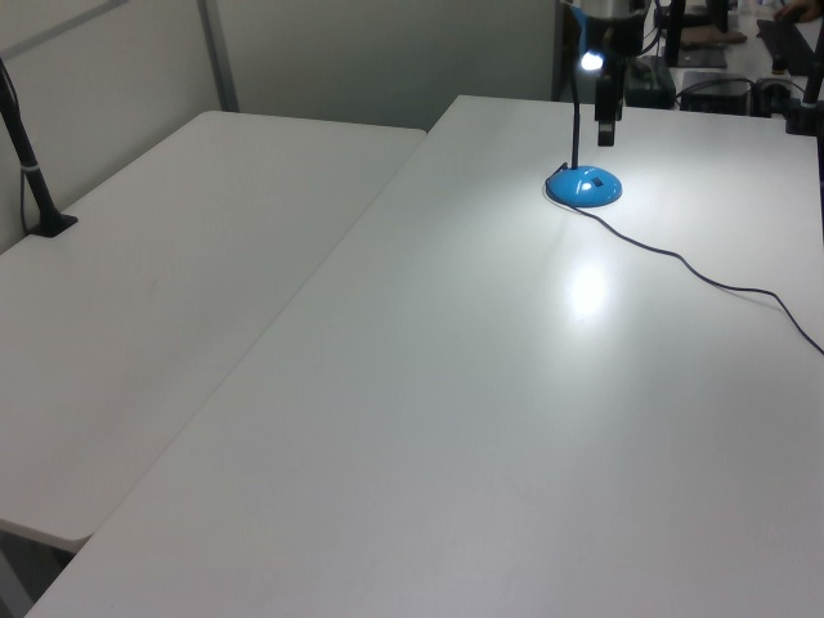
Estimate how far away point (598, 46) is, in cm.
101.7
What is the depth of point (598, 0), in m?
0.98
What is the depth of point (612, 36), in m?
1.00
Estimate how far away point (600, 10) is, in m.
0.98
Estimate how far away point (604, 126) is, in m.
1.06
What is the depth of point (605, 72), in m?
1.03
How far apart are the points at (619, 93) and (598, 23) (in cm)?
9.4
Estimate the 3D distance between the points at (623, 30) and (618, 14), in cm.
2.4
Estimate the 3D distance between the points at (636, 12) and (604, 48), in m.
0.06
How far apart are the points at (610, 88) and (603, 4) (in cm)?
10.2
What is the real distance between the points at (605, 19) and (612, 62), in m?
0.05
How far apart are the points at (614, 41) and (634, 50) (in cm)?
3.1
